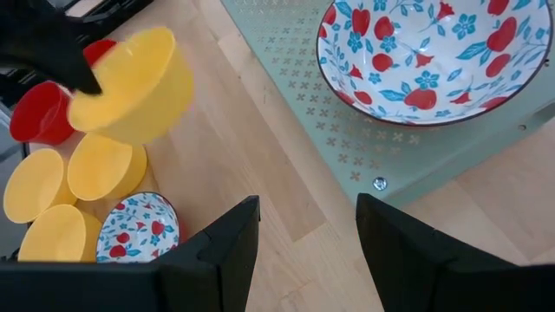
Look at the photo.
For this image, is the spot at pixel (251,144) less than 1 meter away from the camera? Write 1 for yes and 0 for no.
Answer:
1
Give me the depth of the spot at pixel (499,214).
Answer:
0.273 meters
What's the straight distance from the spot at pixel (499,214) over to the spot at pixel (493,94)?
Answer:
0.182 meters
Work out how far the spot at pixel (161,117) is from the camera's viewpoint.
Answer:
0.251 meters
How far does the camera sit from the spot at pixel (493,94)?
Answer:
0.150 meters
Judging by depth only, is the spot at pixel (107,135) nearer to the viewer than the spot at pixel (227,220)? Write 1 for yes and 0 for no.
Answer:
0
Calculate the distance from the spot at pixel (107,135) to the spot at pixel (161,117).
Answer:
0.053 meters
